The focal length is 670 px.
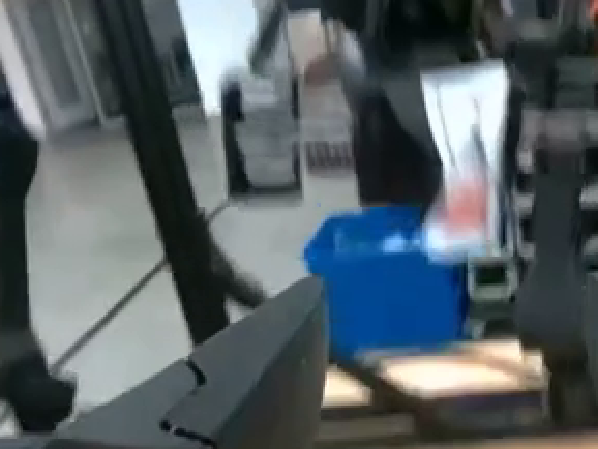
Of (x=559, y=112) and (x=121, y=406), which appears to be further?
(x=559, y=112)

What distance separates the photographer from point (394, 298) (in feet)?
7.732

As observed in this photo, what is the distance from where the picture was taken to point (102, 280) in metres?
3.617

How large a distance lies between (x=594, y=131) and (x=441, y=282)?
80.16 inches

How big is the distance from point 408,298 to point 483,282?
0.275 m

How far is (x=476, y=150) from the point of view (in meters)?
0.252

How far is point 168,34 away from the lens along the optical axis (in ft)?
18.489

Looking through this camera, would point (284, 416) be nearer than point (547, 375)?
Yes

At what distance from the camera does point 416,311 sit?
2.350 meters

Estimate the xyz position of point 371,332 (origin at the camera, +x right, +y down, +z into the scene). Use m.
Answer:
(0.270, 0.388, 2.415)

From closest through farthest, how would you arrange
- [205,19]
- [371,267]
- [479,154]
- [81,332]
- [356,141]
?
[479,154] < [356,141] < [371,267] < [81,332] < [205,19]

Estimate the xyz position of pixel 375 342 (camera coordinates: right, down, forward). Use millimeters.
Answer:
(286, 427, 2426)

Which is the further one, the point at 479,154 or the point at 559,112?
the point at 559,112

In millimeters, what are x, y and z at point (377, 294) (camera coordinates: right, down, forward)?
(287, 249, 2366)

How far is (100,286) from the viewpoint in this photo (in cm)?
356.4

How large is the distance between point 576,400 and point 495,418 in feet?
0.285

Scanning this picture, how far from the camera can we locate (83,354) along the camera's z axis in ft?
9.625

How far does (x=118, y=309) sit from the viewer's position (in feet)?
10.739

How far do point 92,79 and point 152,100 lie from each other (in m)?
5.485

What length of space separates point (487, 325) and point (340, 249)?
64.1 cm

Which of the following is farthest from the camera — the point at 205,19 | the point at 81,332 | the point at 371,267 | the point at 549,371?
the point at 205,19

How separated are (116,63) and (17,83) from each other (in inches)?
218.57

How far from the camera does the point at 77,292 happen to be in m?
3.540
